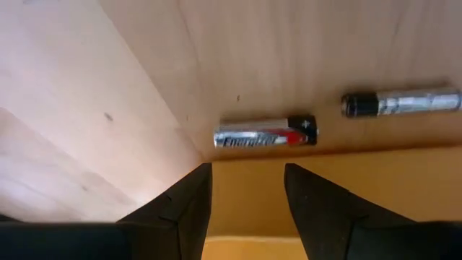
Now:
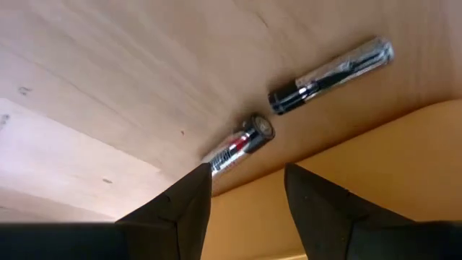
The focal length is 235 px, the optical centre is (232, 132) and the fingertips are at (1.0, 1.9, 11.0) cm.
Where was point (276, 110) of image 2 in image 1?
[351, 111]
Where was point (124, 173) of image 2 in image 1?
[136, 116]
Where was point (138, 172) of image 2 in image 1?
[155, 122]
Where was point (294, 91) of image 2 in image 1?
[373, 101]
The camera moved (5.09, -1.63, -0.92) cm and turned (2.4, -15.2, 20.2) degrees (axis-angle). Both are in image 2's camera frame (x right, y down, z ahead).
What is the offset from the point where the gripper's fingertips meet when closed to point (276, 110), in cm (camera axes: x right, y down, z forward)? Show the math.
In image 1: (351, 111)
Lens distortion: small
Without the rotation = (351, 111) rotated by (-2.4, 15.2, -20.2) degrees = (424, 58)
Shift in x = 424 - 276 = 148 px
Pixels from centre = 424 - 232 = 192 px
Depth = (focal length * move right - pixels from centre * move ahead) / shift = (235 * 5.09 - 192 * (-0.92)) / 148 = (1196.15 - (-176.64)) / 148 = 1372.79 / 148 = 9.3 cm
Right of the camera = (x - centre x) * depth / focal length = (276 - 232) * 9.3 / 235 = 1.7 cm
Down from the camera = (y - centre y) * depth / focal length = (110 - 132) * 9.3 / 235 = -0.9 cm
From the fingertips = (right, down, depth) - fingertips = (1.7, -0.9, 9.3) - (1.0, 1.9, 11.0) = (0.7, -2.8, -1.7) cm
Between the fingers? no
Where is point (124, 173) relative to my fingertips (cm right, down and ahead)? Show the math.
In image 1: (136, 116)
Lens distortion: small
Without the rotation = (136, 116) rotated by (-2.4, 15.2, -20.2) degrees = (204, 148)
Shift in x = 204 - 124 = 80 px
Pixels from centre = 204 - 232 = -28 px
Depth = (focal length * move right - pixels from centre * move ahead) / shift = (235 * 5.09 - (-28) * (-0.92)) / 80 = (1196.15 - 25.76) / 80 = 1170.39 / 80 = 14.6 cm
Right of the camera = (x - centre x) * depth / focal length = (124 - 232) * 14.6 / 235 = -6.7 cm
Down from the camera = (y - centre y) * depth / focal length = (173 - 132) * 14.6 / 235 = 2.5 cm
From the fingertips = (right, down, depth) - fingertips = (-6.7, 2.5, 14.6) - (1.0, 1.9, 11.0) = (-7.7, 0.6, 3.6) cm
Between the fingers? no
